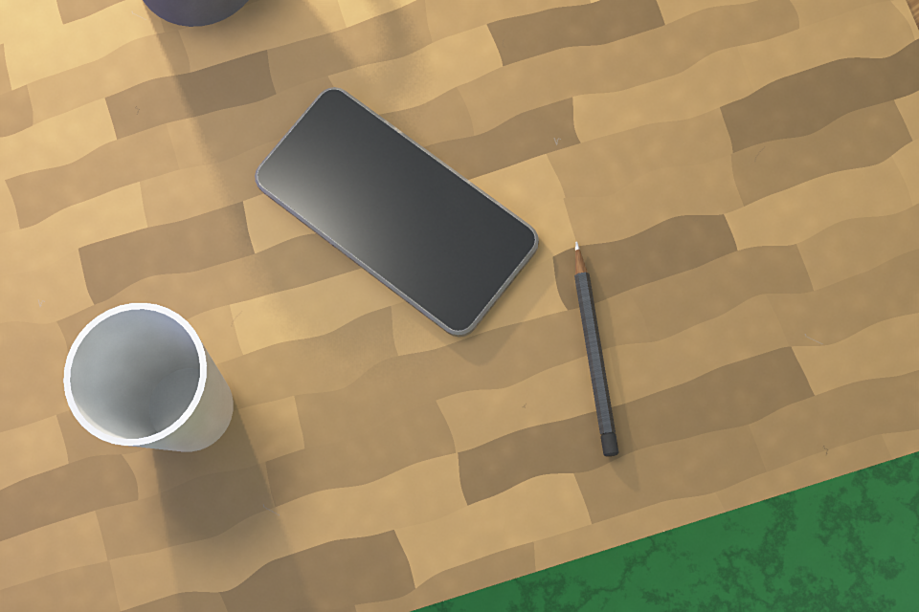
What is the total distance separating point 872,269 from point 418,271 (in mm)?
243

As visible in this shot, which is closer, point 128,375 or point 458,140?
point 128,375

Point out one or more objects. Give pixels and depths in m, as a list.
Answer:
- cup [146,381]: 0.725 m

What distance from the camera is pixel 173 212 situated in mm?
765

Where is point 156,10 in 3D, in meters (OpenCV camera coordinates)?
(-0.174, -0.170, 0.784)

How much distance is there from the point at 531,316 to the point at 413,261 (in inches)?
2.78

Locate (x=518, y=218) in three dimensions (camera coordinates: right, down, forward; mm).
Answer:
(32, -48, 742)

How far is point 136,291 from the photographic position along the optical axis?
2.480ft

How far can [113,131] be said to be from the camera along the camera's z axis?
78.0cm

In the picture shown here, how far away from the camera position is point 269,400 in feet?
2.41

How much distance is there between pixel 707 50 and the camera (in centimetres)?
76.5

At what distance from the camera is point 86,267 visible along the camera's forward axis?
761mm

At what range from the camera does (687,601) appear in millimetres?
1362

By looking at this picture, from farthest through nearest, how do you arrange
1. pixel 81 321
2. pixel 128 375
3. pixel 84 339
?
1. pixel 81 321
2. pixel 128 375
3. pixel 84 339

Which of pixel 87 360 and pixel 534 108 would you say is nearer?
pixel 87 360

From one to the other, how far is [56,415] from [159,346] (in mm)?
85

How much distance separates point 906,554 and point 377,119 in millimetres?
848

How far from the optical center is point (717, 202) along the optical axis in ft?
2.44
